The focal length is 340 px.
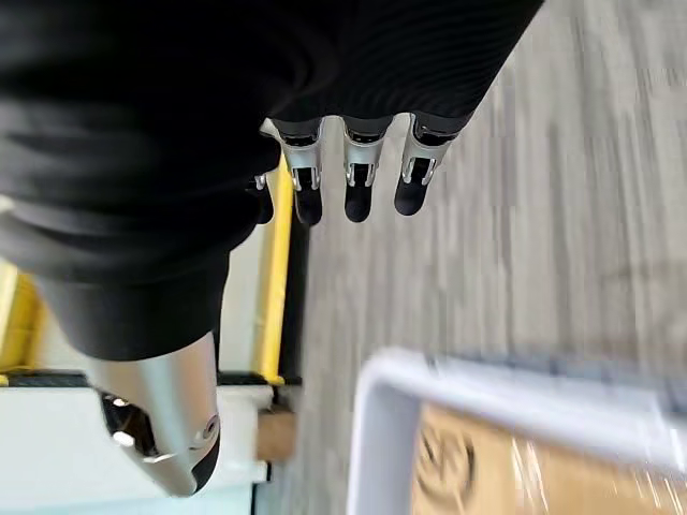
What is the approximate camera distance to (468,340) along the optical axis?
701mm

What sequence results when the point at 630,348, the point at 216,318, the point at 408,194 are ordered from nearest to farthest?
1. the point at 216,318
2. the point at 408,194
3. the point at 630,348

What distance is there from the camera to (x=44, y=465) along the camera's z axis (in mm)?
1387

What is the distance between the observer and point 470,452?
27.3 cm

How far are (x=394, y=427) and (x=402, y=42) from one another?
0.347 metres

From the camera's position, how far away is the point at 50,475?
138.5 cm

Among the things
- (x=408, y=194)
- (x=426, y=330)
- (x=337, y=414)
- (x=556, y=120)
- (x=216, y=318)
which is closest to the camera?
(x=216, y=318)

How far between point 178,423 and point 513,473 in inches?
9.97

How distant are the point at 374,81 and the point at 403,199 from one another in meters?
0.101

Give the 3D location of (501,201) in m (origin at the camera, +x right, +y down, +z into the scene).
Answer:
(0.338, -0.141, 0.659)

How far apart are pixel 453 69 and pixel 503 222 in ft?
2.163

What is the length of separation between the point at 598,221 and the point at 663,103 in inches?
6.64

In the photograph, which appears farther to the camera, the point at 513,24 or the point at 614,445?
the point at 614,445

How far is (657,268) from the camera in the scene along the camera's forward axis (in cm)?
44.4

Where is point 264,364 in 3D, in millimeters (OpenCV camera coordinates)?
(-270, 389, 1456)

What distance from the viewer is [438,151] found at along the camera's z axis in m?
0.136

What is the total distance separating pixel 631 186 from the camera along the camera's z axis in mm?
475

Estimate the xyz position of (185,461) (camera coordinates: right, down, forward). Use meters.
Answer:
(-0.038, 0.050, 0.090)

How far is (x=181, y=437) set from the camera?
0.084 m

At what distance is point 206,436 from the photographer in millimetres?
89

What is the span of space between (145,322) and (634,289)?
1.989 feet

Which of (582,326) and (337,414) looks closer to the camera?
(582,326)
